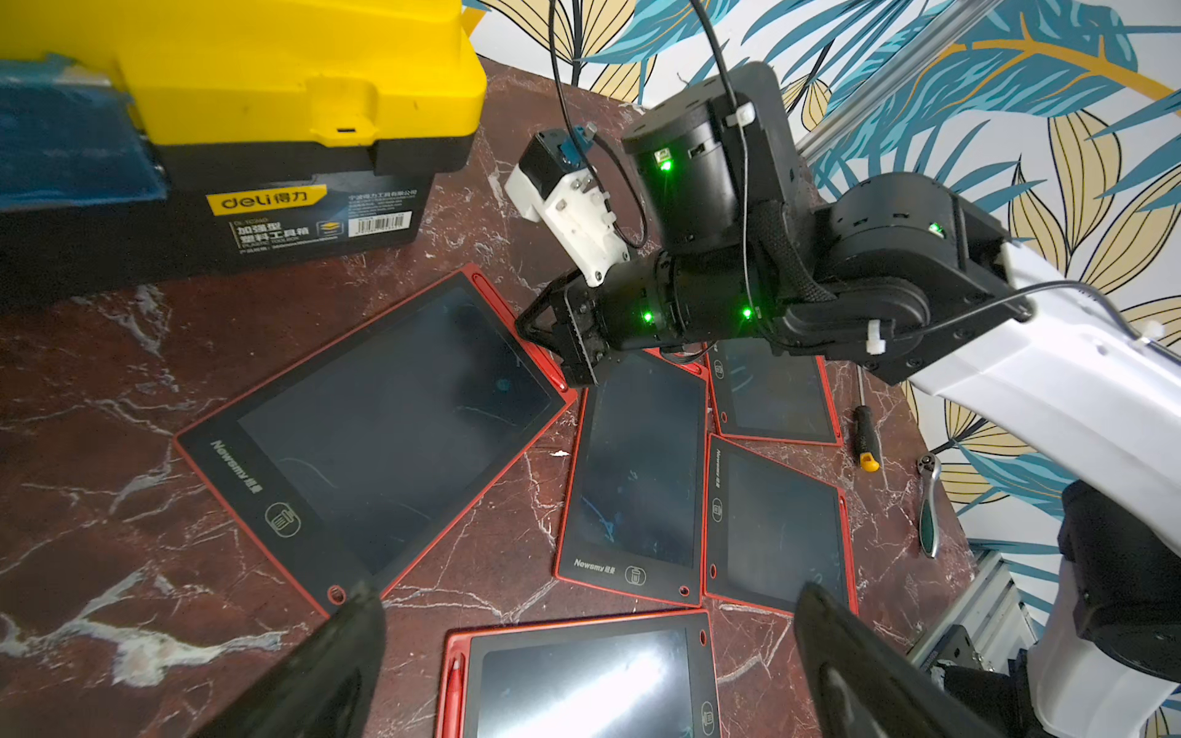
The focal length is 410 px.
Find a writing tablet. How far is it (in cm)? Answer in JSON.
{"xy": [350, 457], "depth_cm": 26.8}
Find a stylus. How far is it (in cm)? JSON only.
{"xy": [453, 703], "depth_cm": 25.3}
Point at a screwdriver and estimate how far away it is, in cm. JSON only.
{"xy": [867, 444], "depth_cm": 54.6}
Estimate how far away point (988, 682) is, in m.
0.433
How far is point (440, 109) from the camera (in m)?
0.210
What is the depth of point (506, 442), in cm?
32.2
